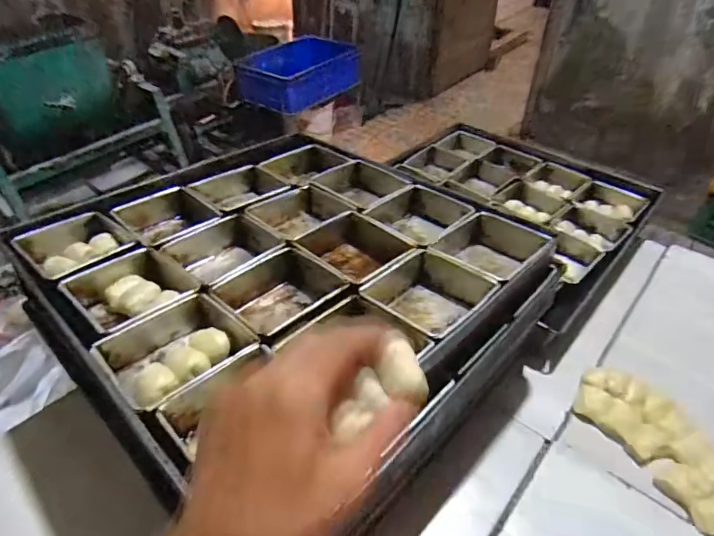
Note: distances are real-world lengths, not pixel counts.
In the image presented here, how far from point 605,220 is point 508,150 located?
0.815 ft

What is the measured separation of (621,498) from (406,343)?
1.343 ft

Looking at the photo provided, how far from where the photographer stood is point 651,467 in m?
0.544

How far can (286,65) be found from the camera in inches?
100.54

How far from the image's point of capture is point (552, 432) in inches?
22.57

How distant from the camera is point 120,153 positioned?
2.474 m

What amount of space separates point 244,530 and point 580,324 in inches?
24.58

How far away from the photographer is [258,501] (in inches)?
7.83

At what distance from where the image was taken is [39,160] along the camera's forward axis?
2.166m

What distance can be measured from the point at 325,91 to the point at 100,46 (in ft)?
3.643

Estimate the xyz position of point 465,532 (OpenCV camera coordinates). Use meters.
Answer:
(0.114, 0.278, 0.493)

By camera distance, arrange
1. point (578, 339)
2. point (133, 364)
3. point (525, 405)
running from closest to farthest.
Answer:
point (133, 364), point (525, 405), point (578, 339)

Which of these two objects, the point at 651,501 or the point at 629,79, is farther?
the point at 629,79

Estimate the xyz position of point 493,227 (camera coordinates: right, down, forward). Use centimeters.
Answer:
(16.3, -4.8, 56.8)

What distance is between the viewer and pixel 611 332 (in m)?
0.700

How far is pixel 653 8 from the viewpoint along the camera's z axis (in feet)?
7.121

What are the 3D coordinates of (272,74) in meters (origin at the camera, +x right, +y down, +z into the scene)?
(-0.443, -1.006, 2.456)

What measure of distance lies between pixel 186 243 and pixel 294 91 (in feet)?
7.040

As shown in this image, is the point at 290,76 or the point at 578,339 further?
the point at 290,76

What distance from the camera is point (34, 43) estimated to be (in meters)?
1.973

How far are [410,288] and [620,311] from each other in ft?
1.335

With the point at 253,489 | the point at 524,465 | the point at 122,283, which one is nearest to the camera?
the point at 253,489

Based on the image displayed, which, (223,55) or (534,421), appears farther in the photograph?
(223,55)
